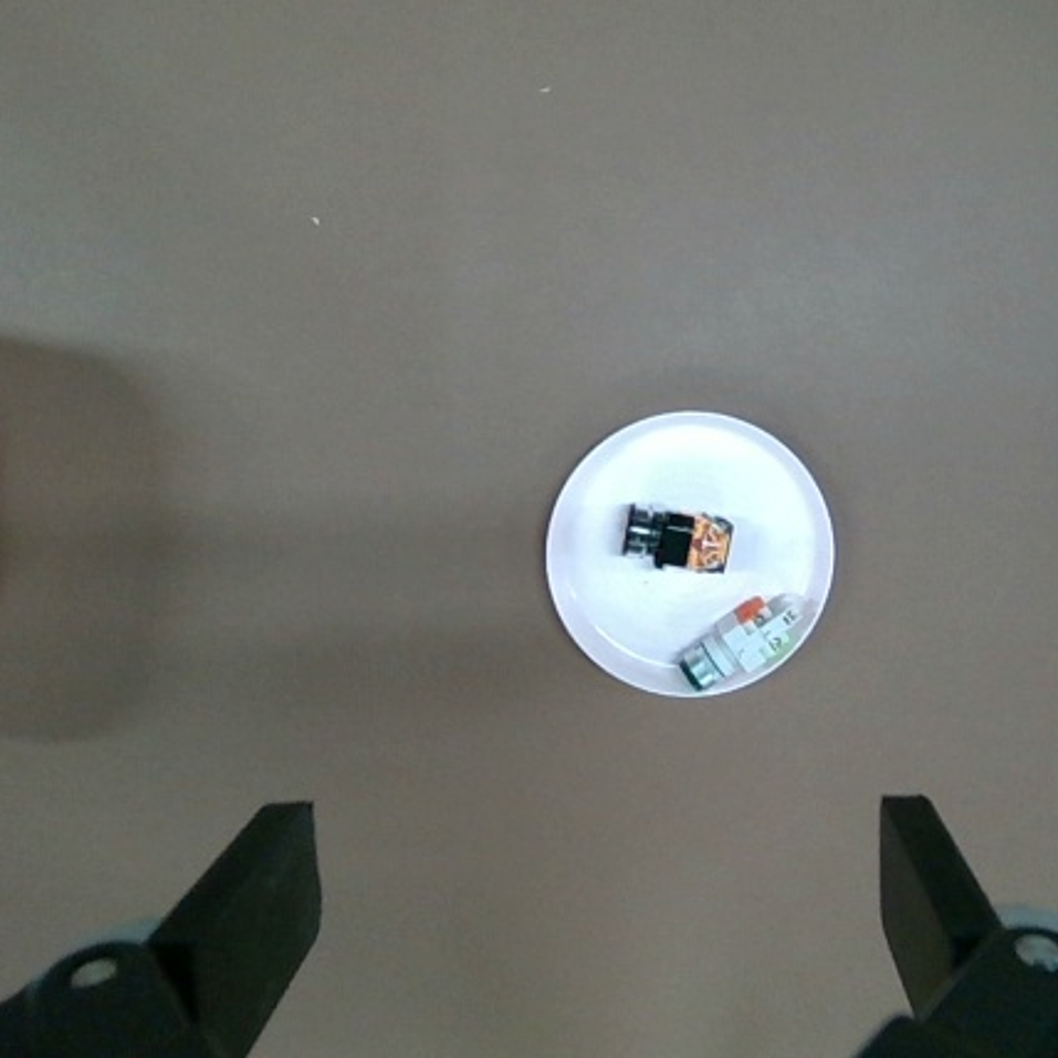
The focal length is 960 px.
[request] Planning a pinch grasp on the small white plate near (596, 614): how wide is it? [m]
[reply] Looks like 0.187 metres.
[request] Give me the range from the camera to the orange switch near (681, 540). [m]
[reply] Its depth is about 0.600 metres.
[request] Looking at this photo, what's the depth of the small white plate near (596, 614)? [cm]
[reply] I'd estimate 62.9 centimetres.
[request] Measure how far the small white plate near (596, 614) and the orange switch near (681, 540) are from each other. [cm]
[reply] Roughly 8.0 centimetres.
